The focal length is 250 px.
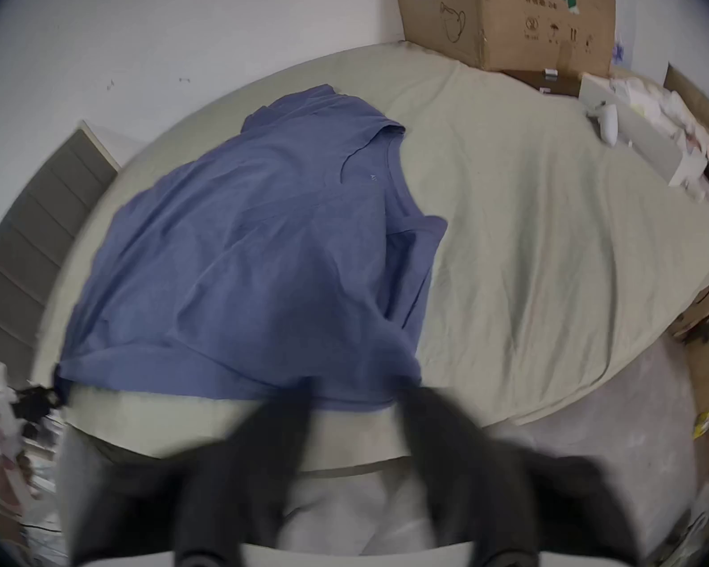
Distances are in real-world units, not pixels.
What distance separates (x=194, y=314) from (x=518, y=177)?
0.350 metres

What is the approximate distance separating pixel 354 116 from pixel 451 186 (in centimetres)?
22.0

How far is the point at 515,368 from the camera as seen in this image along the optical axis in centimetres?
14.3

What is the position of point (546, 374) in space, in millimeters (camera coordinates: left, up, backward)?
(-132, -64, -135)

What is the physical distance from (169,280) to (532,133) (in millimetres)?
495

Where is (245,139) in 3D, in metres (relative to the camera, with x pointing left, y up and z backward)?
(0.200, 0.261, -0.385)

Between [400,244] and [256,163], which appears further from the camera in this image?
[256,163]

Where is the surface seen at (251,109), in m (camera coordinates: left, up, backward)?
(0.259, 0.432, -0.501)

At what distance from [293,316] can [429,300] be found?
9.9 cm

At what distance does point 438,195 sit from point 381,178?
0.215ft

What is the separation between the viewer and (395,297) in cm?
17.7

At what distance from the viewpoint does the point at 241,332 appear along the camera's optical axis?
18.6 centimetres

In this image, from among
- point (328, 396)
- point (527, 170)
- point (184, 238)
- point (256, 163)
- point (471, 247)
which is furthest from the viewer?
point (256, 163)

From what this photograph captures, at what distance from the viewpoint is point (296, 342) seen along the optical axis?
173 mm

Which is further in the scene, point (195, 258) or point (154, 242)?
point (154, 242)

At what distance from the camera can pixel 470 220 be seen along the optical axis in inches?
8.01

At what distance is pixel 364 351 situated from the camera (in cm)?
15.7

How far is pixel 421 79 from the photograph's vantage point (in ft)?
1.283

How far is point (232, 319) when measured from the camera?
19.2cm

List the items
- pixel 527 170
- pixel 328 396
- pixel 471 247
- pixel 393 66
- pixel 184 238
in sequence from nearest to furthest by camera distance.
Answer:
pixel 328 396, pixel 471 247, pixel 527 170, pixel 184 238, pixel 393 66

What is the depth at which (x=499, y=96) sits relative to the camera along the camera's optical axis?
313 millimetres

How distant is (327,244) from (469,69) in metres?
0.581

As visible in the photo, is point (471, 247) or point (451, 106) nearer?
point (471, 247)
